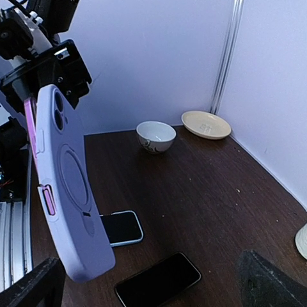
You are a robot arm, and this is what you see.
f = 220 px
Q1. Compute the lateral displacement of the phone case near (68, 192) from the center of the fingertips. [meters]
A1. My estimate is 0.054 m left.

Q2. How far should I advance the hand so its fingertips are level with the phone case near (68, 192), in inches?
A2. 1.9 in from the fingertips.

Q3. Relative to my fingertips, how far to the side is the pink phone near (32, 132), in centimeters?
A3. Roughly 8.3 cm left for the pink phone near (32, 132).

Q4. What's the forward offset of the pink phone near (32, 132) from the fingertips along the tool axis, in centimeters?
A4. About 6.8 cm along the axis.

